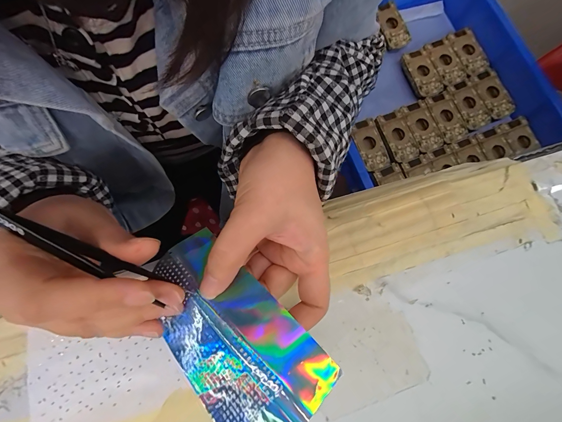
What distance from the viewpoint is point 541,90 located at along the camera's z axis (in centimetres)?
43.3

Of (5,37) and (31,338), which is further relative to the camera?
(31,338)

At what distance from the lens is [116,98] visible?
20.0 centimetres

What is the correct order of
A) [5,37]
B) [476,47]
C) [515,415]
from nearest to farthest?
1. [5,37]
2. [515,415]
3. [476,47]

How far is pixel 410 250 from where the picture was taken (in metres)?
0.220

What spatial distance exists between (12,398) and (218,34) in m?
0.309

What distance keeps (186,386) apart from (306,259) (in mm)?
146

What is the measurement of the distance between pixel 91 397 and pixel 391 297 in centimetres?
25.2

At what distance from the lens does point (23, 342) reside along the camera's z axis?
0.690ft

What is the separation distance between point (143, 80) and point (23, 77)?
6.6 centimetres

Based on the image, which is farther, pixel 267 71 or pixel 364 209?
pixel 364 209

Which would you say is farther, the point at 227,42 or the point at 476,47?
the point at 476,47

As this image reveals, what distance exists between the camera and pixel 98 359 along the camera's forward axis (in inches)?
8.21

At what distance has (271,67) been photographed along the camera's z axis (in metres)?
0.175

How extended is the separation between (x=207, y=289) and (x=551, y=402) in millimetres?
277

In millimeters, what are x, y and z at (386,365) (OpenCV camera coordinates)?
(84, 124, 208)

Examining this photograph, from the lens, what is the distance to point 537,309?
8.71 inches

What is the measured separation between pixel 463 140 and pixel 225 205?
0.442 metres

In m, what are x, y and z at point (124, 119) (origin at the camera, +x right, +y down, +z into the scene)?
(-0.129, -0.075, 0.213)

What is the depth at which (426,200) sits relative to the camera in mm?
228

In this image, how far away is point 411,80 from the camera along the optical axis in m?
0.504

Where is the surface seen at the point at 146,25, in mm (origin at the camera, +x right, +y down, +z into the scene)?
(-84, -115, 163)

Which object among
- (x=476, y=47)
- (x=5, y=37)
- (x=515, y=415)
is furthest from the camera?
(x=476, y=47)
